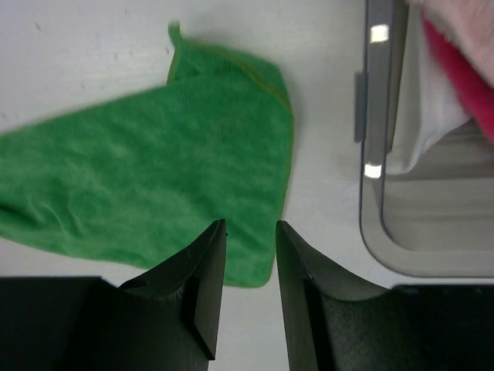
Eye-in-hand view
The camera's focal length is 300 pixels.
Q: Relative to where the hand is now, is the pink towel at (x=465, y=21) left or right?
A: Right, I think.
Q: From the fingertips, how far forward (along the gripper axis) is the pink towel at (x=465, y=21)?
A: About 0.068m along the axis.
